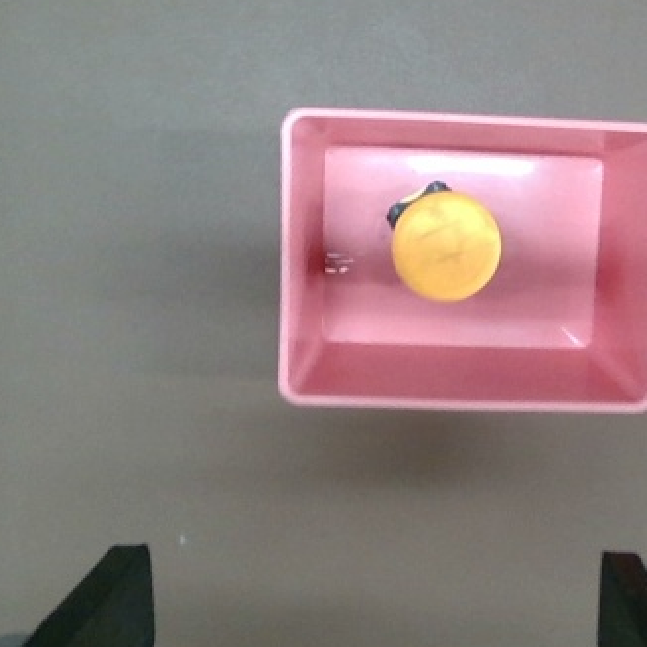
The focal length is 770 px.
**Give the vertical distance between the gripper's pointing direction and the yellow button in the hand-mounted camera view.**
Up 0.065 m

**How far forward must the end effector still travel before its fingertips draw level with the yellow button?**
0.113 m

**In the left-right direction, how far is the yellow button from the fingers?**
Right 0.017 m

